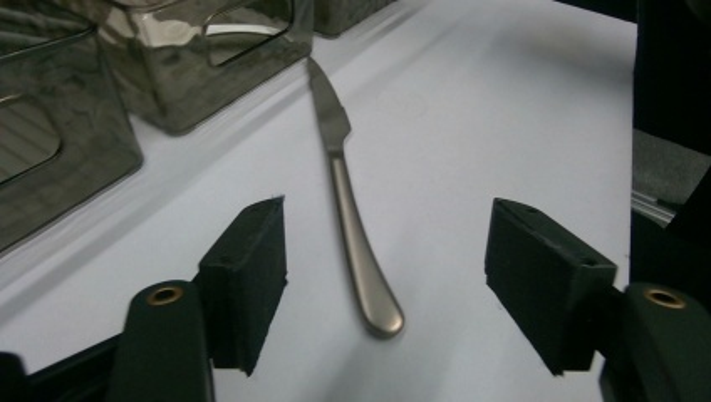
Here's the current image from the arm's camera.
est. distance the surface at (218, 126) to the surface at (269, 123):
3.2 cm
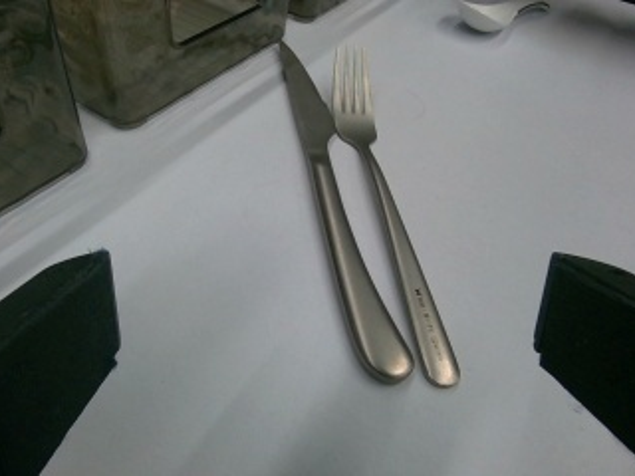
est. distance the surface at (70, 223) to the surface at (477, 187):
19.7 cm
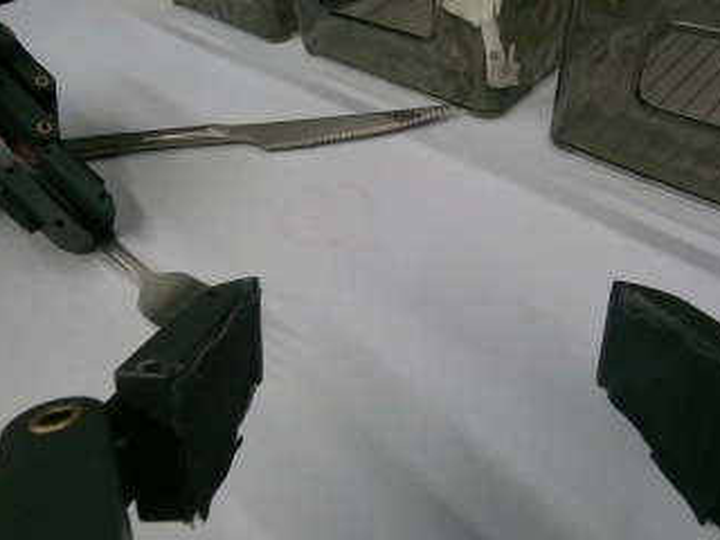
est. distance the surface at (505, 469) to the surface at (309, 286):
9.4 cm
